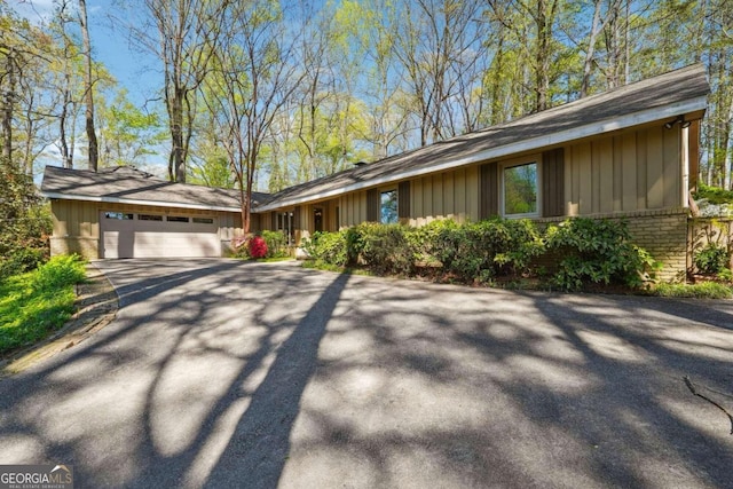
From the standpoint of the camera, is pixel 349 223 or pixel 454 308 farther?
pixel 349 223

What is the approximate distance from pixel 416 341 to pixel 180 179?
21.3 m

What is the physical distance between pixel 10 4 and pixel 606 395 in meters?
14.8

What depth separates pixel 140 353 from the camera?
3064 mm

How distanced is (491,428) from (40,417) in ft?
9.91

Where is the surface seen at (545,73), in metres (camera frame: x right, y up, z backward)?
(8.79, 8.37, -14.88)

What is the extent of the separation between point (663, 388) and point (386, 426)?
80.6 inches

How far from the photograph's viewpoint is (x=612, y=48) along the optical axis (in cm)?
1430

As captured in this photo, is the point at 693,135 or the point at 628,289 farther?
the point at 693,135

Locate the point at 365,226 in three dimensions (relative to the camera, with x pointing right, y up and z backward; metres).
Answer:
(-0.02, 0.50, -8.32)

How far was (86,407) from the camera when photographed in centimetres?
221

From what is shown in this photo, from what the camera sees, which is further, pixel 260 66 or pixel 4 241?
pixel 260 66

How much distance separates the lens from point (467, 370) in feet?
8.43

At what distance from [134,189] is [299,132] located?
12627mm

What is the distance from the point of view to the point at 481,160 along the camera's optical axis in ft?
23.9

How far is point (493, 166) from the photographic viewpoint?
7621mm

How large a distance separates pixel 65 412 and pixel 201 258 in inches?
530

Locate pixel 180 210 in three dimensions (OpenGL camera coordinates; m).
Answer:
(-9.07, 1.67, -14.79)

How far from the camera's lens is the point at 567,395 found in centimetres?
215

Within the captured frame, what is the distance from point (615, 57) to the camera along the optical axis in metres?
14.7

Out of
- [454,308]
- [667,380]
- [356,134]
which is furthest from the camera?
[356,134]

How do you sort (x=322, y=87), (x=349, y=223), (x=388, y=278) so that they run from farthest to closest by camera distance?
(x=322, y=87)
(x=349, y=223)
(x=388, y=278)

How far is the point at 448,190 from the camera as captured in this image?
8523 millimetres
